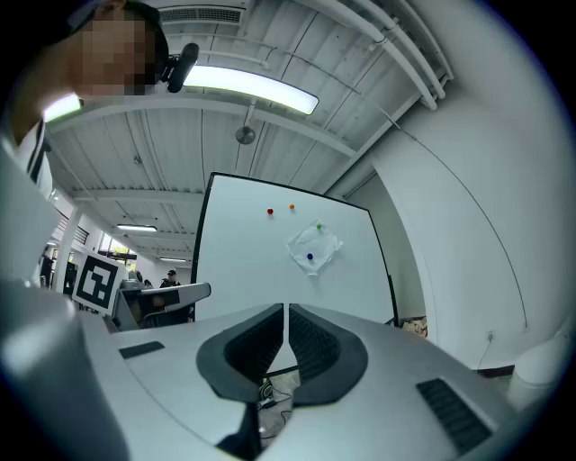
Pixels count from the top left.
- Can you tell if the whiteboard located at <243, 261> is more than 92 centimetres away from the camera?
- Nope.
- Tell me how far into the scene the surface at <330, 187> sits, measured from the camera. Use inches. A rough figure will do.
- The depth is 94 inches.
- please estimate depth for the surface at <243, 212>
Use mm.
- Looks like 592 millimetres.
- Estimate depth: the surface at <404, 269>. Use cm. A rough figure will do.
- The surface at <404, 269> sits about 130 centimetres away.
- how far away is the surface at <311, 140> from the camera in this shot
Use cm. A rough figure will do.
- The surface at <311, 140> sits about 163 centimetres away.
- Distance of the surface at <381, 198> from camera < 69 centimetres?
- Nope.
